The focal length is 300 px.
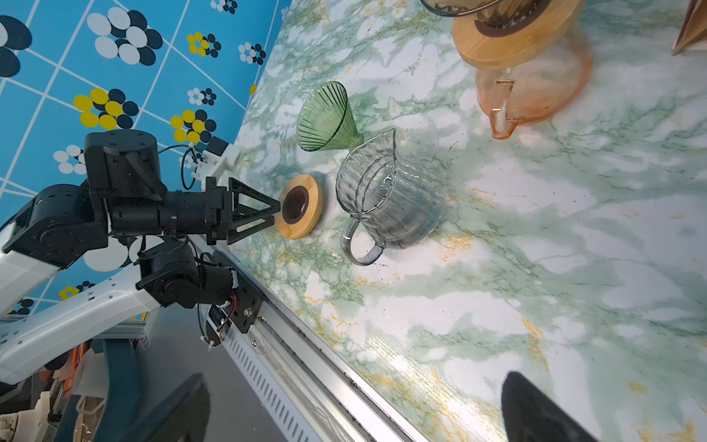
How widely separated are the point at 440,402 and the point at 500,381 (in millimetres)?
63

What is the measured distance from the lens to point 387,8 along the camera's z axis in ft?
1.63

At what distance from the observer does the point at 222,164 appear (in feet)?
1.50

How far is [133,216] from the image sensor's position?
37.6 cm

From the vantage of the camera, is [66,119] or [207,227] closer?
[207,227]

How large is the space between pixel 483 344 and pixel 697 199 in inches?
7.65

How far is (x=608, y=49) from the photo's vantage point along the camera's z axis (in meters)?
0.28

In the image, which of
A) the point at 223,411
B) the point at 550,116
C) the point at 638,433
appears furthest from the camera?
the point at 223,411

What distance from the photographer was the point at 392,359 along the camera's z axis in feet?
1.11

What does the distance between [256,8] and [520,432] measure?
92.2 centimetres

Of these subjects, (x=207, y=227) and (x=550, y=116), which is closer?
(x=550, y=116)

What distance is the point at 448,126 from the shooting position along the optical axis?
369 mm

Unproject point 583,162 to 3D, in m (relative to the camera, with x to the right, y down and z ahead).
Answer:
(0.211, -0.050, 0.272)

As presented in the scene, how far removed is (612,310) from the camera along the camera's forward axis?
0.23 m

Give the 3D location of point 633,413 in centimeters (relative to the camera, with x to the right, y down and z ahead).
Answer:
(20.2, 13.1, 21.5)

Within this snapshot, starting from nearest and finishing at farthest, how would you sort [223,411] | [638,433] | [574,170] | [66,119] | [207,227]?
[638,433] → [574,170] → [207,227] → [223,411] → [66,119]

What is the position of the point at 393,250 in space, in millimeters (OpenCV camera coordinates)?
(51, 34, 373)

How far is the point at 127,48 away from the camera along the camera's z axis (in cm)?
61.0

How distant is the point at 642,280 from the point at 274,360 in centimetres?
43.4

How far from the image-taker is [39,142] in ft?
1.85

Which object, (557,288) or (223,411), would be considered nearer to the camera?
(557,288)

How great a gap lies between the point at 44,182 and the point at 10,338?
0.32 metres

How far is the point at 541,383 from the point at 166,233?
45.1cm
